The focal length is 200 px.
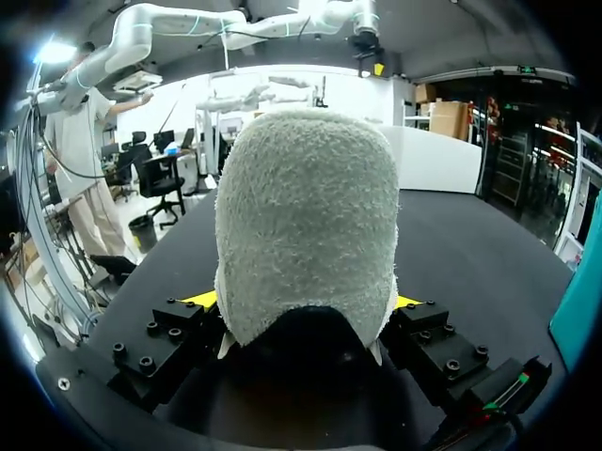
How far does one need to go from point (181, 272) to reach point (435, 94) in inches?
206.78

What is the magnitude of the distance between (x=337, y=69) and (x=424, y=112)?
2.238 m

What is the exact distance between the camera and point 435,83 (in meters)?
3.010

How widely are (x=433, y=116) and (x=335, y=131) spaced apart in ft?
13.215

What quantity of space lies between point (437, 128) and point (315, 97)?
260.0 cm

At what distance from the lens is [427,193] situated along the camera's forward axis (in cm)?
39.4

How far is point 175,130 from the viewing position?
380.6 centimetres

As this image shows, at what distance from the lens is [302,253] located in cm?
5.7

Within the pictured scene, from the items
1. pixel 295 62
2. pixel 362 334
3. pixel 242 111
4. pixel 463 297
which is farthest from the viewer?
pixel 295 62

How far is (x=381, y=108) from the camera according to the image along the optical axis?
4.050 m

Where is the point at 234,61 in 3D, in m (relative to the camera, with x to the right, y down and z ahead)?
(-1.574, -3.727, 3.307)

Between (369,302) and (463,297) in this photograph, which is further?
(463,297)

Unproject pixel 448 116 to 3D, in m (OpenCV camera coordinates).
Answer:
(2.395, -1.743, 2.272)

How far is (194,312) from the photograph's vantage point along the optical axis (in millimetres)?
68

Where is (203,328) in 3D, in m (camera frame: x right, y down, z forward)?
(-0.044, 0.047, 0.071)

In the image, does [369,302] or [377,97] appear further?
[377,97]

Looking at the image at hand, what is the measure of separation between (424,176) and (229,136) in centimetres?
447.7

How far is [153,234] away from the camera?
1.423 meters

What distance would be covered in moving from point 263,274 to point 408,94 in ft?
18.549

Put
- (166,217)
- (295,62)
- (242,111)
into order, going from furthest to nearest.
(295,62)
(166,217)
(242,111)

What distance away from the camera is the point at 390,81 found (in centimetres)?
367.5

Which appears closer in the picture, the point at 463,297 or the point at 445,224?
the point at 463,297

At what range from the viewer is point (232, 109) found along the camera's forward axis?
1576 millimetres
